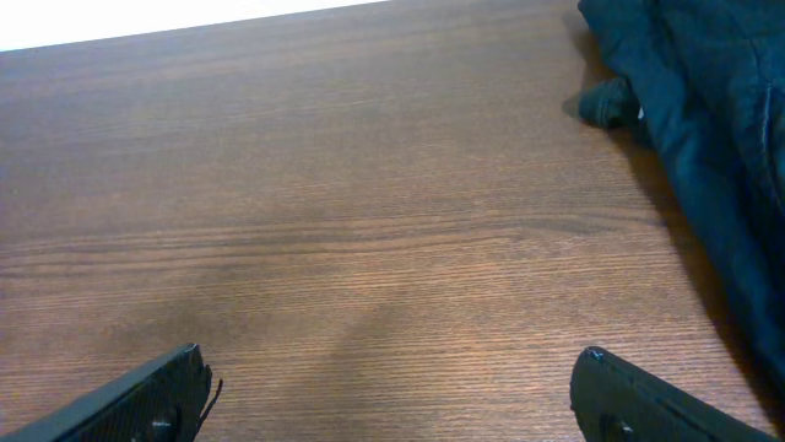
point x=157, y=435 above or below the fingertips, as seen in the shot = below
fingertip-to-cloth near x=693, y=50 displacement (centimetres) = 21.3 to the right / 6.4 up / 23.1 forward
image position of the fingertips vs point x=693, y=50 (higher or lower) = lower
